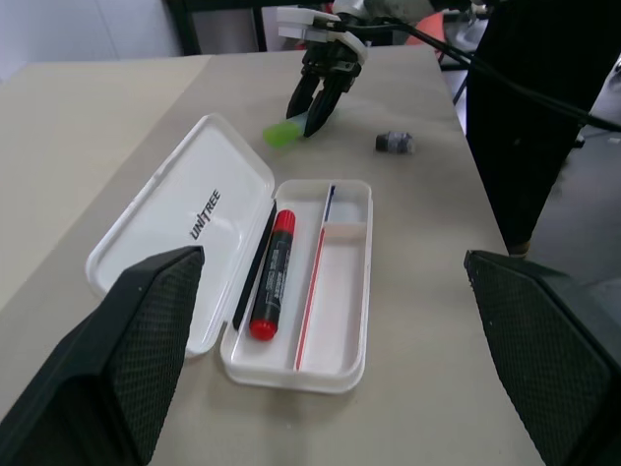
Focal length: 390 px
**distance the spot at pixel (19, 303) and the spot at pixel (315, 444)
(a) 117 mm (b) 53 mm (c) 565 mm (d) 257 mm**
(d)

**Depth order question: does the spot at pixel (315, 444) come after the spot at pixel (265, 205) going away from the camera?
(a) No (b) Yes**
(a)

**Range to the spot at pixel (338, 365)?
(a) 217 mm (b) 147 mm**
(a)

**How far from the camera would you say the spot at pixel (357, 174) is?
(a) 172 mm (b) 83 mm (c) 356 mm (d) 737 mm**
(c)

